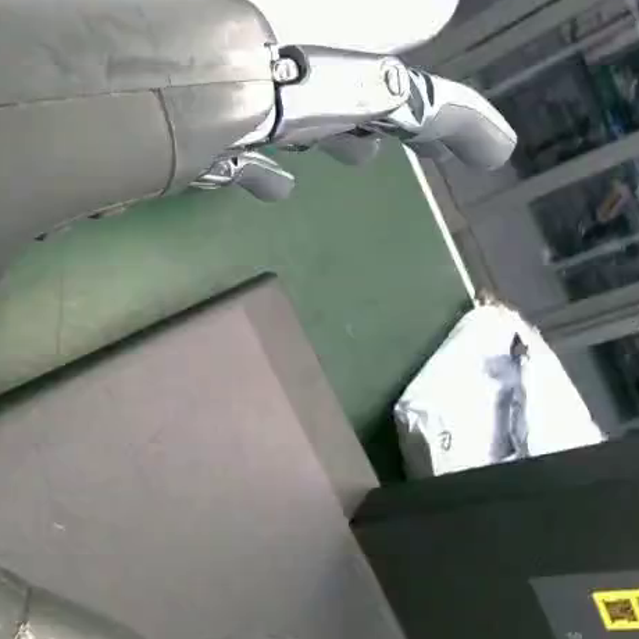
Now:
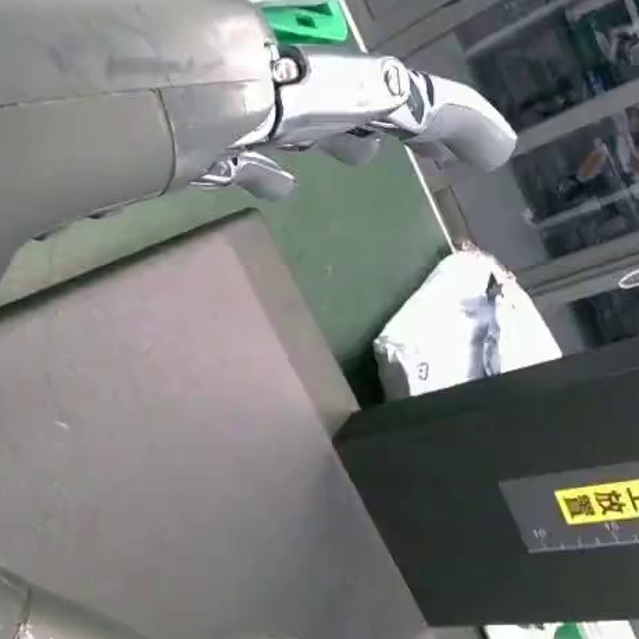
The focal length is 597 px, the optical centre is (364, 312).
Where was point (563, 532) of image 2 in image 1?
[601, 636]
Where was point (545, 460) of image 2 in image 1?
[581, 557]
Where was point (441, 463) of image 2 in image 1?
[466, 553]
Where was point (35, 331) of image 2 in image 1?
[34, 423]
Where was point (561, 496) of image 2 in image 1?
[600, 599]
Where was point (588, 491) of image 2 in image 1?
[630, 595]
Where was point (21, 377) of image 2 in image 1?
[16, 476]
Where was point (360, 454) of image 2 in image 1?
[379, 539]
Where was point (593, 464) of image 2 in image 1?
[636, 566]
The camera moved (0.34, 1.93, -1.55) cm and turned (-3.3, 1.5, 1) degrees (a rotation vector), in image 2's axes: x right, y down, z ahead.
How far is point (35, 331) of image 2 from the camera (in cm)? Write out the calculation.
Same point in image 1: (34, 423)
Lens distortion: small
With the camera's turn undone = (34, 423) rotated by (3.3, -1.5, -1) degrees = (18, 395)
Disparity in y = 395 − 331 = 64 px
Pixels from centre = 395 − 312 = 83 px
Depth = (focal length × move down − pixels from centre × move ahead) / disparity = (597 × 1.93 − 83 × (-1.55)) / 64 = (1152.21 − (-128.65)) / 64 = 1280.86 / 64 = 20.0 cm
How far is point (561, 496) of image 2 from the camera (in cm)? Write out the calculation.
Same point in image 1: (600, 599)
Lens distortion: small
With the camera's turn undone = (600, 599) rotated by (3.3, -1.5, -1) degrees = (581, 551)
Disparity in y = 551 − 496 = 55 px
Pixels from centre = 551 − 312 = 239 px
Depth = (focal length × move down − pixels from centre × move ahead) / disparity = (597 × 1.93 − 239 × (-1.55)) / 55 = (1152.21 − (-370.45)) / 55 = 1522.66 / 55 = 27.7 cm
